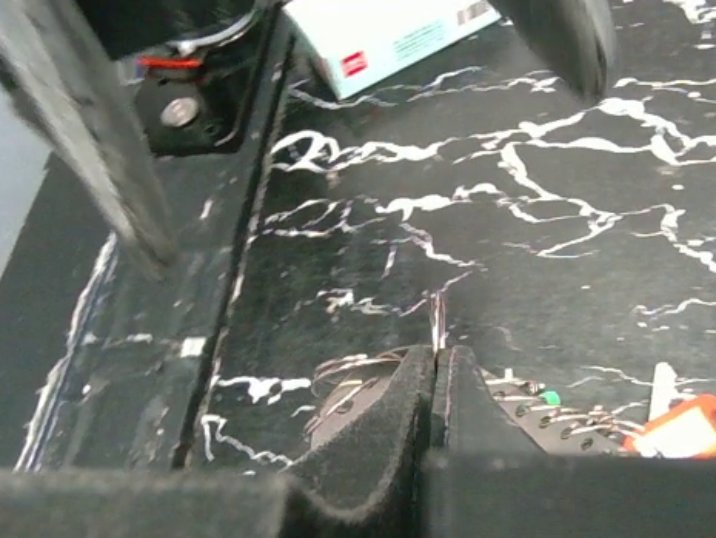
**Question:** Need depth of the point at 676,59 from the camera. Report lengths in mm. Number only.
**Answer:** 336

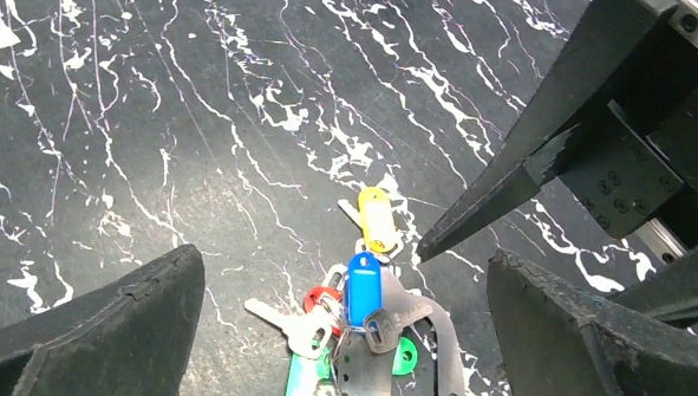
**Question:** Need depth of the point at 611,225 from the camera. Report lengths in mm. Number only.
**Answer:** 215

